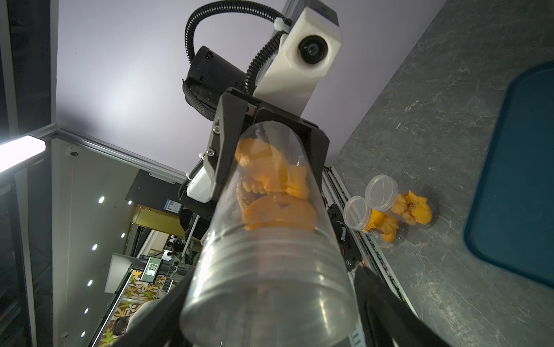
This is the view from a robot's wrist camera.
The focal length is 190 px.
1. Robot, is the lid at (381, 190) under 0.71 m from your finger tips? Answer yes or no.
yes
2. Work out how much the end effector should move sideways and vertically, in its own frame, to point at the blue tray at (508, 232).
0.330 m right, 0.113 m down
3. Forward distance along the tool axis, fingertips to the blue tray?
approx. 0.152 m
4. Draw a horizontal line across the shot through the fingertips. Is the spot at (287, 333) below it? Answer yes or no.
yes
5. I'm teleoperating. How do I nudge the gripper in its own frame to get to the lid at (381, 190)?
0.188 m right, 0.106 m down, 0.243 m forward
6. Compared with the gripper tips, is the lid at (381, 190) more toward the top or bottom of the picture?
top
